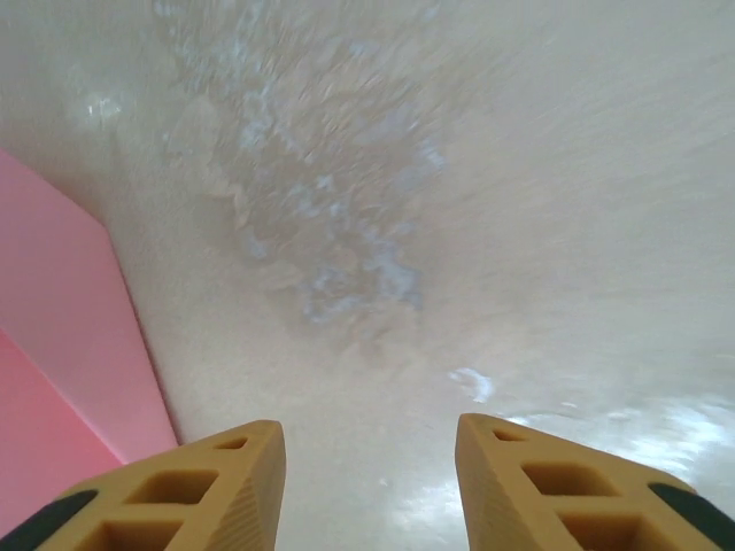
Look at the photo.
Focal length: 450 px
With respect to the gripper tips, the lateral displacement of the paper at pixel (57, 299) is 4 in to the left.
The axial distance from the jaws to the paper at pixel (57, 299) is 2 in.
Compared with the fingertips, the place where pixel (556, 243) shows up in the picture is higher.
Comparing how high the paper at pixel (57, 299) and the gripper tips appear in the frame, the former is higher.
